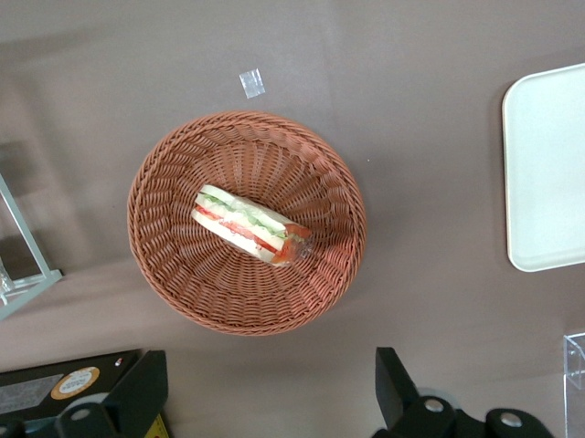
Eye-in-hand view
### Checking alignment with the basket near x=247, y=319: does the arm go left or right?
left

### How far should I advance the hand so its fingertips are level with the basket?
0.311 metres

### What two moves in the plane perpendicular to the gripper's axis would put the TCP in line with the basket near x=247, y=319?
left by 0.053 metres, down by 0.135 metres

